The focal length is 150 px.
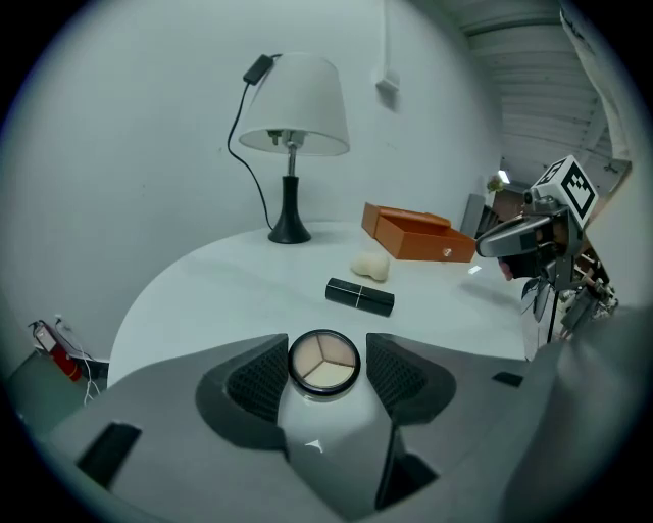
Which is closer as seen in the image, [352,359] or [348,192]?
[352,359]

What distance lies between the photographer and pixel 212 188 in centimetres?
34.3

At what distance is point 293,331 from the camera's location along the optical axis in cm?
13.1

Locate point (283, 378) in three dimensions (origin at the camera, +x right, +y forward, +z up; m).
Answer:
(-0.029, 0.078, -0.073)

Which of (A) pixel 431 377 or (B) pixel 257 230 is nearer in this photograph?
(A) pixel 431 377

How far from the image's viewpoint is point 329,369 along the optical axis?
86 millimetres

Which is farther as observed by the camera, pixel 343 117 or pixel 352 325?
pixel 343 117

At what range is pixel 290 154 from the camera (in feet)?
0.892

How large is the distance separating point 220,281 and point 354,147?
0.551 m

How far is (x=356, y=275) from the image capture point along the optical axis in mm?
228

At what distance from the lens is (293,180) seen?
0.293 meters

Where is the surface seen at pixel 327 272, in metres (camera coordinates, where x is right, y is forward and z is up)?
(-0.004, 0.229, -0.020)

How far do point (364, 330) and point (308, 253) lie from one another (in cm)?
17.8

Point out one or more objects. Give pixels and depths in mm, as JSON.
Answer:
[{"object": "cream makeup sponge", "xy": [370, 265], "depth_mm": 209}, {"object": "three-part beige palette", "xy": [324, 367], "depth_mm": 87}, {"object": "black lipstick tube", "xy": [360, 296], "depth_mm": 157}]

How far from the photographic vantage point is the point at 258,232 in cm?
37.2

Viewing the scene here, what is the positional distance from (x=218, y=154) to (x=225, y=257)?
1.017 ft

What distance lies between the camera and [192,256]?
229 millimetres

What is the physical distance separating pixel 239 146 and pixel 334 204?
0.347 m
